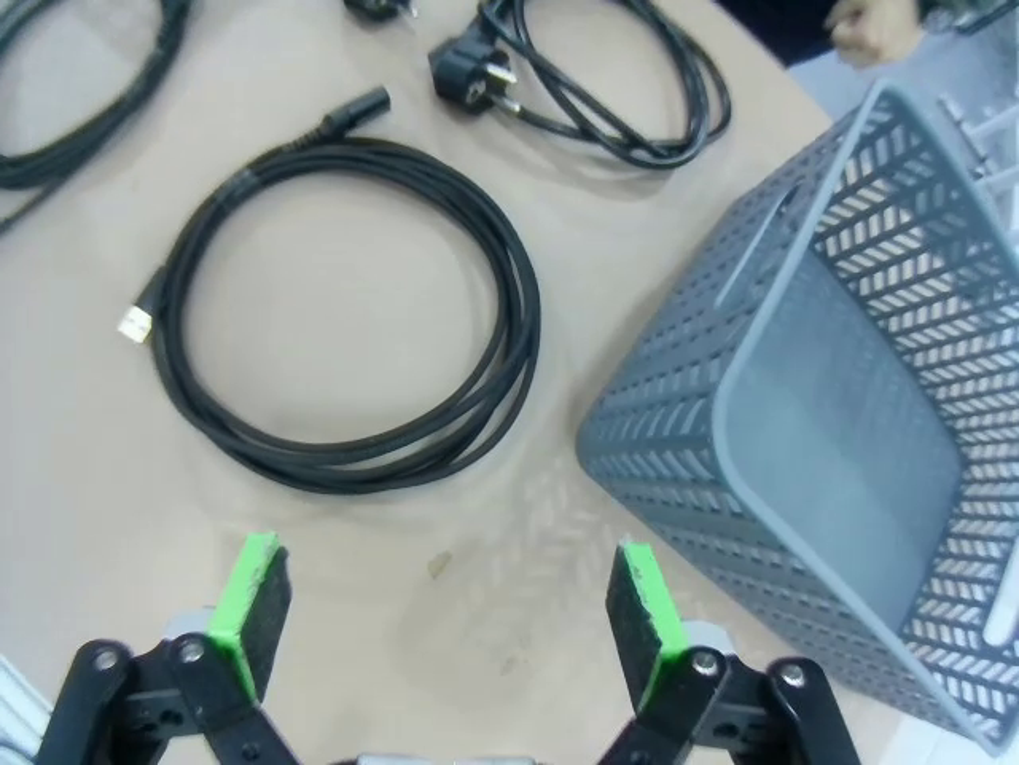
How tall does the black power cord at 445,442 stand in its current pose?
It's 18 mm tall.
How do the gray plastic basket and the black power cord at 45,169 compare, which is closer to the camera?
Looks like the black power cord.
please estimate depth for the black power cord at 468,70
Somewhere near 242 mm.
